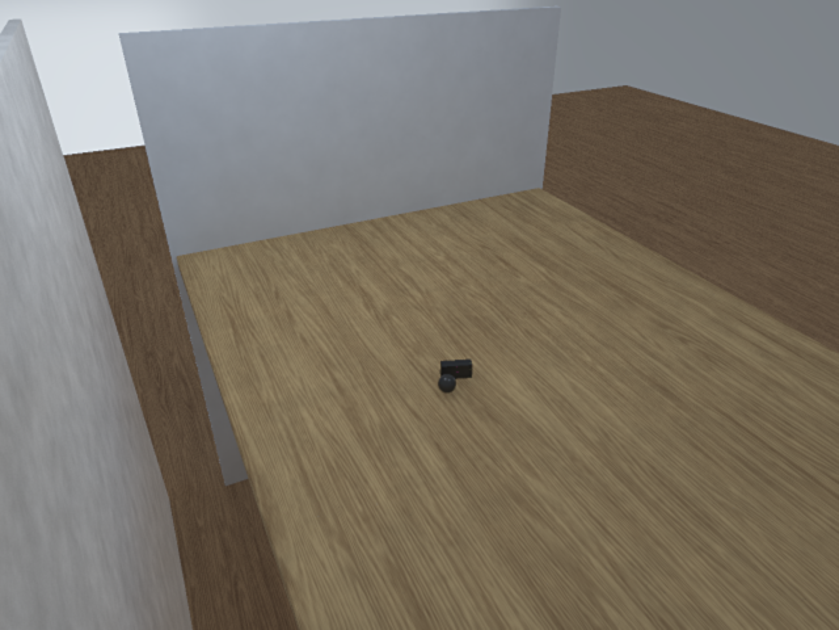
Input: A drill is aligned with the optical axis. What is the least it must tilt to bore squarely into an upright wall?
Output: about 32°
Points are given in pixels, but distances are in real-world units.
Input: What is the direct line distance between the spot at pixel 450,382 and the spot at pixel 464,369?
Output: about 5.1 cm
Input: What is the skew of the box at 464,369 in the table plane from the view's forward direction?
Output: about 85°
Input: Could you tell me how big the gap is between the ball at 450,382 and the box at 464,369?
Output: about 1.5 cm
